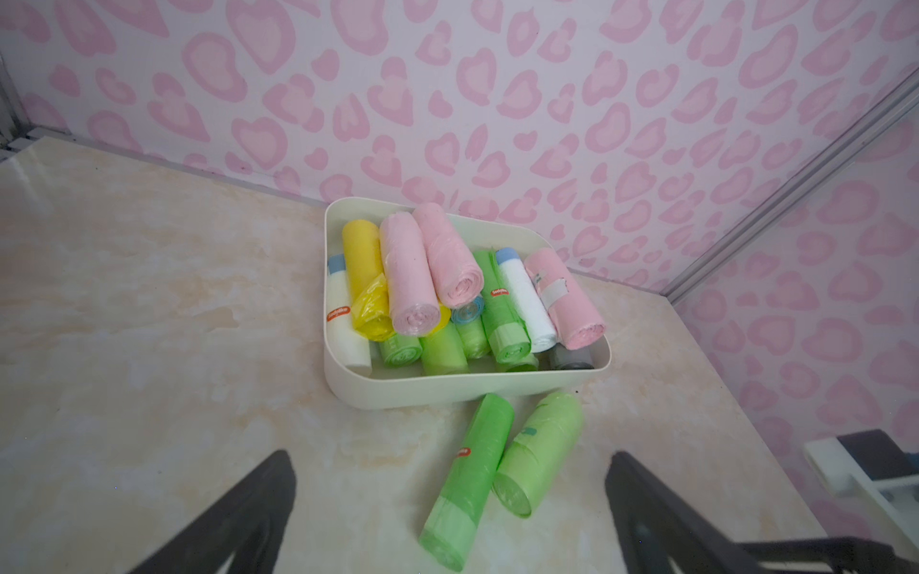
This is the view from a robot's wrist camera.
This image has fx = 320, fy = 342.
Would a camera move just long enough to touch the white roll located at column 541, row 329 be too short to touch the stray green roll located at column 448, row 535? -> no
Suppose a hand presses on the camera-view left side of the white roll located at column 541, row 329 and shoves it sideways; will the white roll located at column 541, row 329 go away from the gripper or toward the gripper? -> away from the gripper
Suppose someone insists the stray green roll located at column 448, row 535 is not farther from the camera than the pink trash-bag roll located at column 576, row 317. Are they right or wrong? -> right
